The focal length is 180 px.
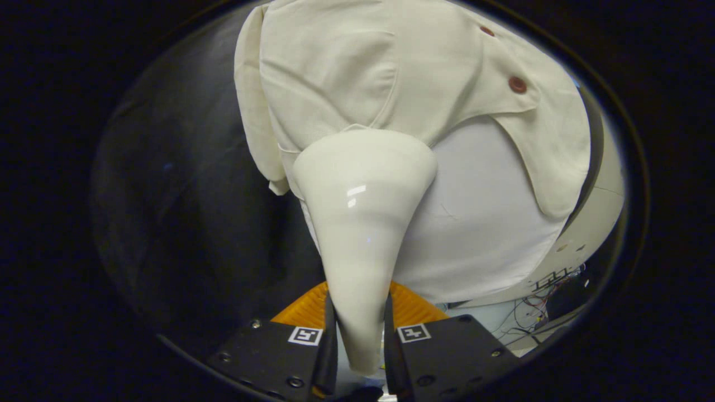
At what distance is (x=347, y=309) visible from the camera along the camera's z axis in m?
0.095

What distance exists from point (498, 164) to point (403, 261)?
0.128m

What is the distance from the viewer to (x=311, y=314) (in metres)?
0.086

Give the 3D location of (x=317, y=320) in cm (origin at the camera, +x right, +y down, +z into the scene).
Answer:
(-2.6, 7.7, 8.0)

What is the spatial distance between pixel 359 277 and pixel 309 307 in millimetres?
42

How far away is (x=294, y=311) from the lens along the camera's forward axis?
0.086 metres

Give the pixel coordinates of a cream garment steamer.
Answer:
(363, 223)

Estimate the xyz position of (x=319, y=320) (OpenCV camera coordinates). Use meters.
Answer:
(-0.025, 0.076, 0.080)

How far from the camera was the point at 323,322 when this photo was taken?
77mm

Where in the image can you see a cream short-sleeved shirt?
(357,67)

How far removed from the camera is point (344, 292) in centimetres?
9.8

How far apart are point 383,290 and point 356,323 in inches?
1.29

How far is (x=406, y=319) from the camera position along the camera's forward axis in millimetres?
78

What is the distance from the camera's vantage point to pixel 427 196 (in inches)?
5.14

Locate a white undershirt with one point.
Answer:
[480, 223]

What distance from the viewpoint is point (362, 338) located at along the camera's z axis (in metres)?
0.089
